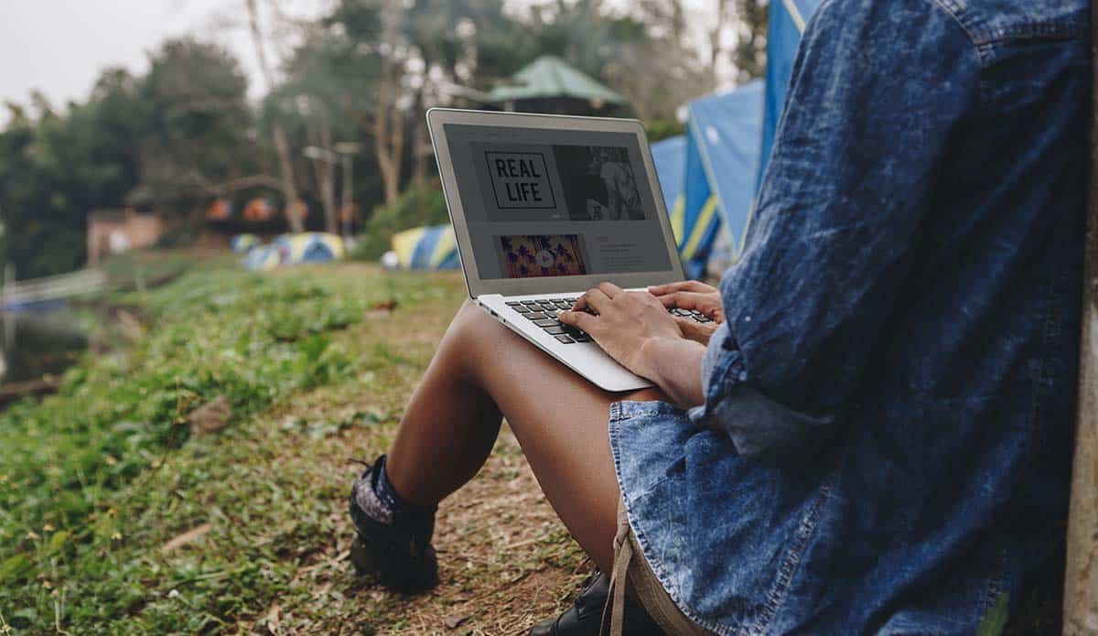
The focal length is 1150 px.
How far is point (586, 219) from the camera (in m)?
1.460
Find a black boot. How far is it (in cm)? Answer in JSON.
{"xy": [391, 539], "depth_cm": 158.3}
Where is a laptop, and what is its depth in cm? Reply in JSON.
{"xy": [554, 220], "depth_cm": 144.0}
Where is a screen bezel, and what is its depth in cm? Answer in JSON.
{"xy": [543, 123], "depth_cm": 147.4}
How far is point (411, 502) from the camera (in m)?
1.537
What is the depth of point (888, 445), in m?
0.991
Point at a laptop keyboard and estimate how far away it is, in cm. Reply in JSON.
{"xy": [571, 333], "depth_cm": 127.6}
